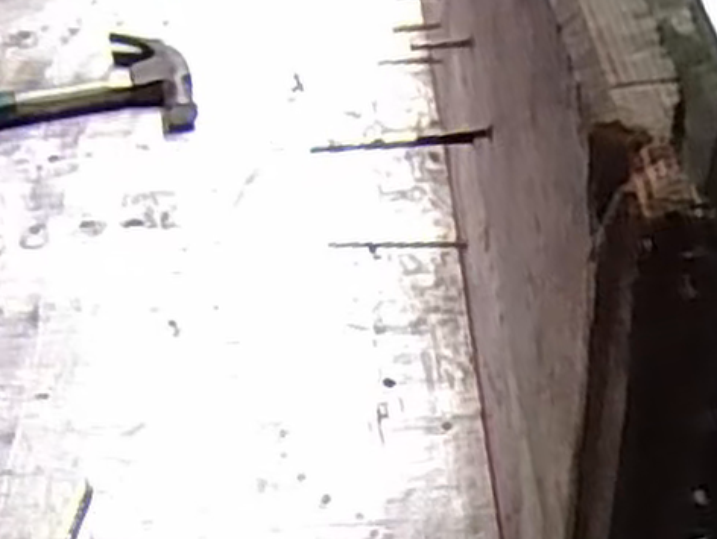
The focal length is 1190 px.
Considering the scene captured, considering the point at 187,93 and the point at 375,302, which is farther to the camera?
the point at 187,93

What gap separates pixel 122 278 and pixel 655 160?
1.949ft

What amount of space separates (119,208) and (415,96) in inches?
10.44

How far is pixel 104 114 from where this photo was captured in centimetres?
101.0

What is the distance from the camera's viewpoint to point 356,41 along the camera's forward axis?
101.9cm

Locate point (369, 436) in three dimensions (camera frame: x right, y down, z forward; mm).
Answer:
(7, 107, 769)

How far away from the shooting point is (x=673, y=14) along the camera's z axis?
0.870 meters

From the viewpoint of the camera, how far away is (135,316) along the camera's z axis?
848 mm

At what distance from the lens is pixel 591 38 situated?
37.3cm

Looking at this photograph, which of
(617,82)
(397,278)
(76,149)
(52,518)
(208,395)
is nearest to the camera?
(617,82)

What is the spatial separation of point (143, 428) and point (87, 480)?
0.177 ft

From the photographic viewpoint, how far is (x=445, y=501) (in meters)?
0.732

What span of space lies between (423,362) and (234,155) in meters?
0.275

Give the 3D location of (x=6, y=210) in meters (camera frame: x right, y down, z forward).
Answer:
(-0.281, -0.047, 0.934)

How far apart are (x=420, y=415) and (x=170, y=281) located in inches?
8.48

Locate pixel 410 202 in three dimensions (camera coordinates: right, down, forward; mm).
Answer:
(41, -53, 950)

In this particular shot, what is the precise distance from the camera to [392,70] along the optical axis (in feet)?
3.260

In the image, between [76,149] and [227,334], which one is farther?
[76,149]

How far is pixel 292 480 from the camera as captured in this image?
2.460 ft

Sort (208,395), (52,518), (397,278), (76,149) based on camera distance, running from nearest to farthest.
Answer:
(52,518), (208,395), (397,278), (76,149)

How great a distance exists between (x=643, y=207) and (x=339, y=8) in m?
0.753

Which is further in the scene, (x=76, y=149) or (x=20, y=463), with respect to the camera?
(x=76, y=149)

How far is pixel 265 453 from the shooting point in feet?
2.480
